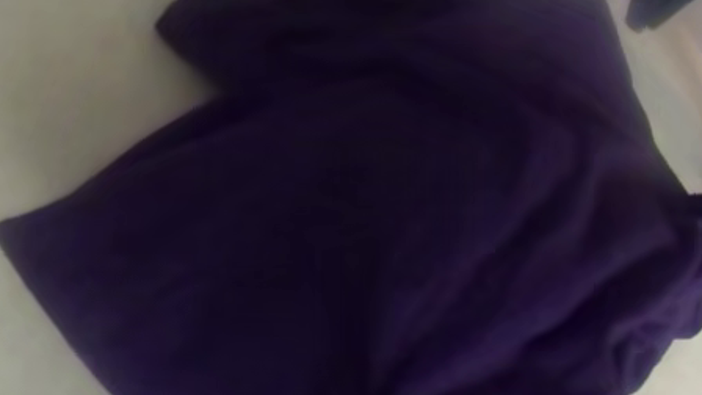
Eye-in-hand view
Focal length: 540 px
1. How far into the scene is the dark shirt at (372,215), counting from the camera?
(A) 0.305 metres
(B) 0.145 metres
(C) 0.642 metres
B
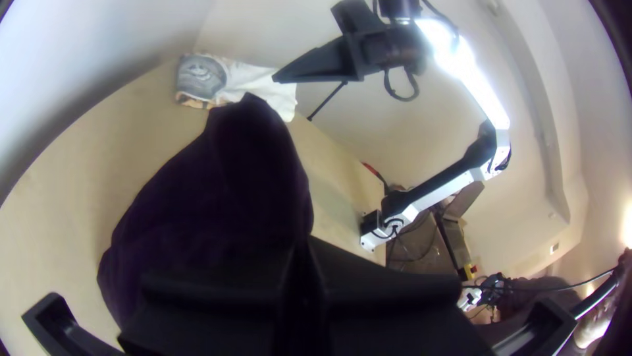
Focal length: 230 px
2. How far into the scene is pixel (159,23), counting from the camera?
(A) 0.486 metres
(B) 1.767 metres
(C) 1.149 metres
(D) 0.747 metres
A
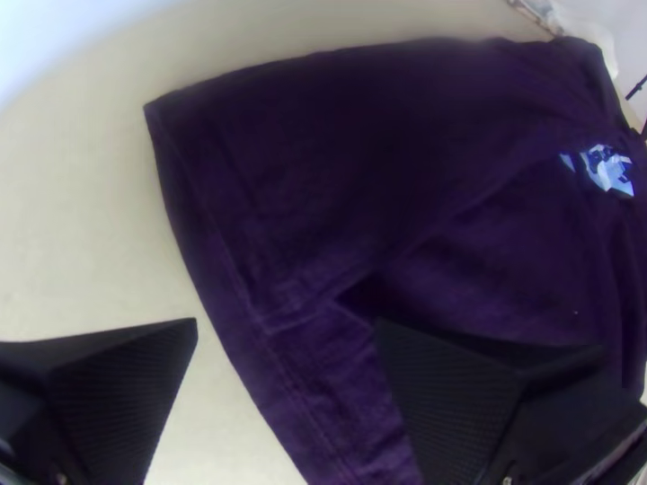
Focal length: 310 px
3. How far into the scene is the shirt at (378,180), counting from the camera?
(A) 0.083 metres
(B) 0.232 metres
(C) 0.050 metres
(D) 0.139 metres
D
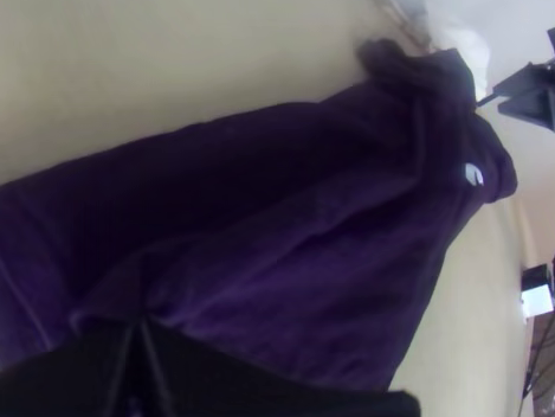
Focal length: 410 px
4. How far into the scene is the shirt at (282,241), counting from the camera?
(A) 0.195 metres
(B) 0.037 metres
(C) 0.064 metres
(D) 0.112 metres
A
